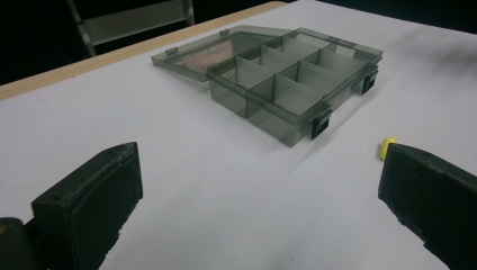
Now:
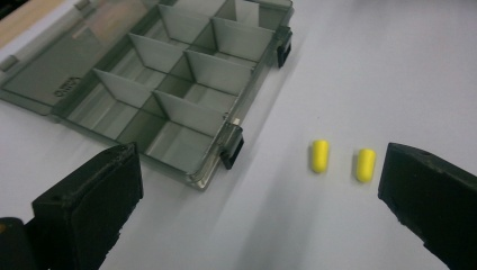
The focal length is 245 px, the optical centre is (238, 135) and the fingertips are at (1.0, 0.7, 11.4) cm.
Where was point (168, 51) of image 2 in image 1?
[286, 58]
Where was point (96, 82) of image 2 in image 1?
[232, 66]
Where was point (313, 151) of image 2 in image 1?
[382, 147]
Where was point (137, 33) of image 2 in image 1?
[267, 46]
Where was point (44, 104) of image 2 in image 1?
[195, 72]
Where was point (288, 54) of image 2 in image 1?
[371, 87]
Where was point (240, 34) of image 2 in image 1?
[338, 62]
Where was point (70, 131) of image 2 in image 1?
[205, 91]
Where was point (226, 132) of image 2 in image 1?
[322, 107]
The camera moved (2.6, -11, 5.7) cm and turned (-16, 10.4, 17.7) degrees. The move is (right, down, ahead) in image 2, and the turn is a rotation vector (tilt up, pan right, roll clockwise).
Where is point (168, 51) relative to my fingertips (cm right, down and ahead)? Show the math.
Same point in image 1: (286, 58)
Lens distortion: small
Without the rotation = (286, 58) rotated by (16, -10.4, -17.7) degrees = (204, -30)
Disparity in y = -30 − 51 = -81 px
Pixels from centre = -30 − 135 = -165 px
Depth = (focal length × move down − pixels from centre × move ahead) / disparity = (245 × (-11) − (-165) × 5.7) / (-81) = (-2695 − (-940.5)) / (-81) = -1754.5 / (-81) = 21.7 cm
Right of the camera = (x − centre x) × depth / focal length = (168 − 238) × 21.7 / 245 = -6.2 cm
Down from the camera = (y − centre y) × depth / focal length = (51 − 135) × 21.7 / 245 = -7.4 cm
Offset = (right, down, depth) − fingertips = (-6.2, -7.4, 21.7) − (1.0, 0.7, 11.4) = (-7.2, -8.1, 10.3) cm
Is that point where the fingertips would close? no
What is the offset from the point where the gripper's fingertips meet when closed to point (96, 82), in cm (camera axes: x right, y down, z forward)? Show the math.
Same point in image 1: (232, 66)
Lens distortion: small
Without the rotation = (232, 66) rotated by (16, -10.4, -17.7) degrees = (147, -5)
Disparity in y = -5 − 82 = -87 px
Pixels from centre = -5 − 135 = -140 px
Depth = (focal length × move down − pixels from centre × move ahead) / disparity = (245 × (-11) − (-140) × 5.7) / (-87) = (-2695 − (-798)) / (-87) = -1897 / (-87) = 21.8 cm
Right of the camera ≈ -12.8 cm
Down from the camera ≈ -4.7 cm
Offset = (right, down, depth) − fingertips = (-12.8, -4.7, 21.8) − (1.0, 0.7, 11.4) = (-13.8, -5.4, 10.4) cm
Is that point where the fingertips would close? no
